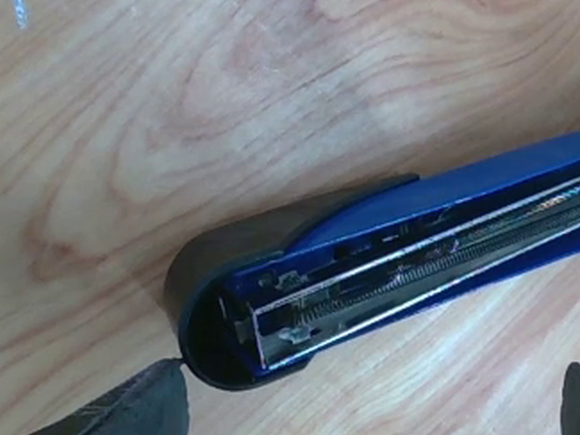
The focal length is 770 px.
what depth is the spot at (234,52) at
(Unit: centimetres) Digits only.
16.1

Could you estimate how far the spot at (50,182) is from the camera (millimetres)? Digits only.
153

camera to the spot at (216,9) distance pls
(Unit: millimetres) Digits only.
158

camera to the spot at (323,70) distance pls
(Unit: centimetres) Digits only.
17.0

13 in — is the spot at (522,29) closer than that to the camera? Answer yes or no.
yes

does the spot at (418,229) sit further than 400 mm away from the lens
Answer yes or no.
no

